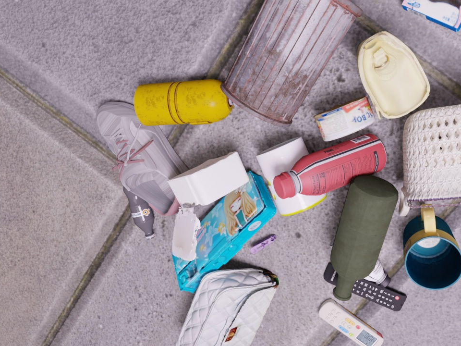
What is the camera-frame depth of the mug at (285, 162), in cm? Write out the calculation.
Opposite edges: (277, 144), (305, 211)
True span parallel to the image plane ≈ 11.5 cm
Span in pixels = sqrt((305 - 277)^2 + (211 - 144)^2) = 73 px
Focal length ≈ 440 px
Distance = focal length * true span / span in pixels = 440 * 11.5 / 73 = 69.3 cm
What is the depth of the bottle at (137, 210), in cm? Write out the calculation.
Opposite edges: (124, 187), (147, 238)
True span parallel to the image plane ≈ 10.3 cm
Span in pixels = sqrt((147 - 124)^2 + (238 - 187)^2) = 56 px
Distance = focal length * true span / span in pixels = 440 * 10.3 / 56 = 80.9 cm
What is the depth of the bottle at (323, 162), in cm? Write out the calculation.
Opposite edges: (274, 188), (385, 149)
True span parallel to the image plane ≈ 17.4 cm
Span in pixels = sqrt((385 - 274)^2 + (188 - 149)^2) = 118 px
Distance = focal length * true span / span in pixels = 440 * 17.4 / 118 = 64.9 cm
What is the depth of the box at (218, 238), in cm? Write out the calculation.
Opposite edges: (267, 186), (176, 279)
True span parallel to the image plane ≈ 22.2 cm
Span in pixels = sqrt((267 - 176)^2 + (279 - 186)^2) = 130 px
Distance = focal length * true span / span in pixels = 440 * 22.2 / 130 = 75.1 cm
